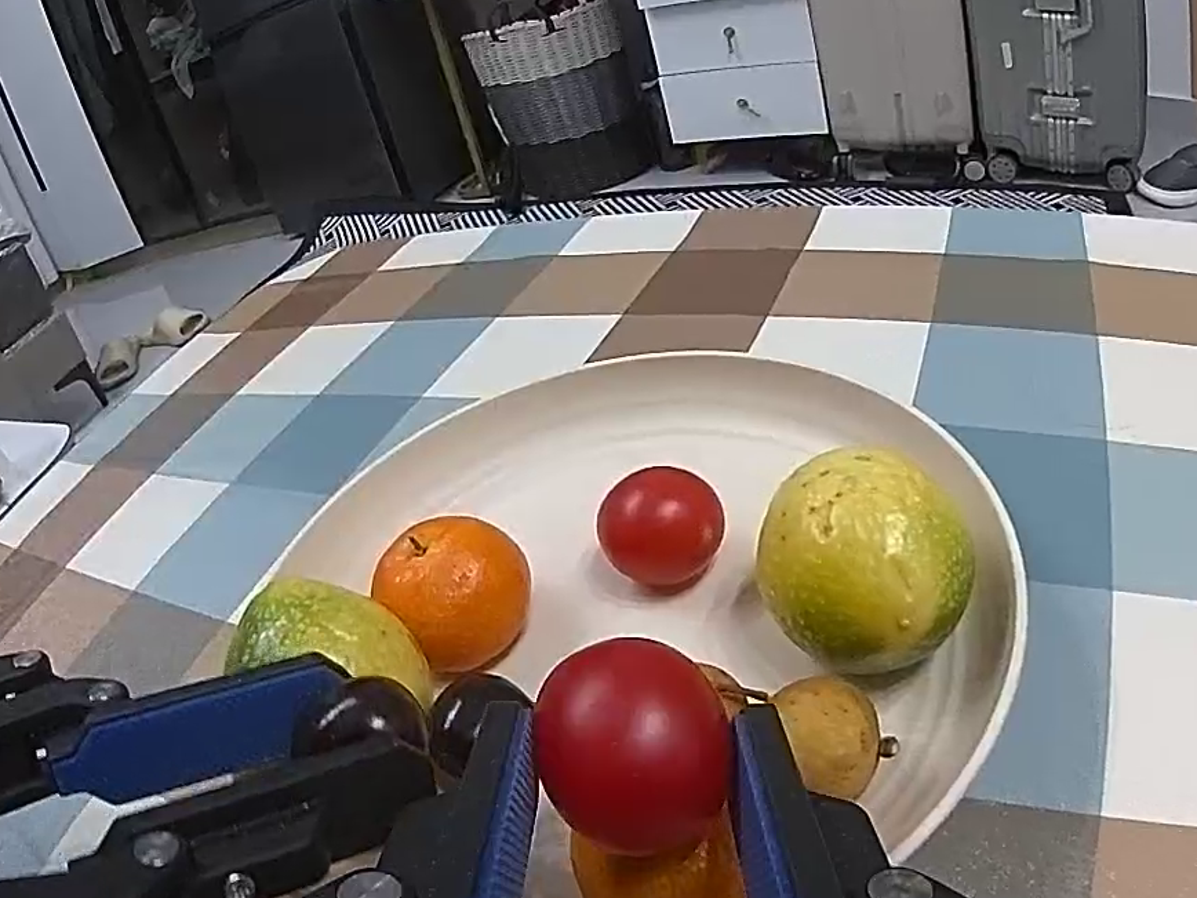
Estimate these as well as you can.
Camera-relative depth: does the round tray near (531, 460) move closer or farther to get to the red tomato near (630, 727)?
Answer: closer
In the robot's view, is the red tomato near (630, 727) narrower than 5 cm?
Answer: Yes.
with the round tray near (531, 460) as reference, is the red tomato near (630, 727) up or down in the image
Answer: down
